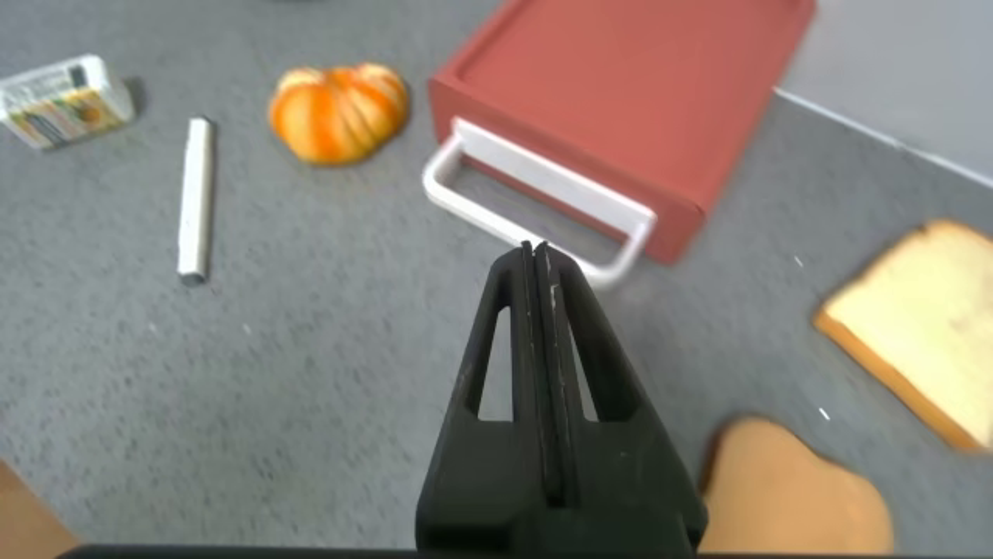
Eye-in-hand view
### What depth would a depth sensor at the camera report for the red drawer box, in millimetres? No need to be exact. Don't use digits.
three hundred twenty millimetres

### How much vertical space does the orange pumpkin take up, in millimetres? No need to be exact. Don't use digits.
forty-nine millimetres

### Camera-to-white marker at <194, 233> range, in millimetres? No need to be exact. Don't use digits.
three hundred fifty-nine millimetres

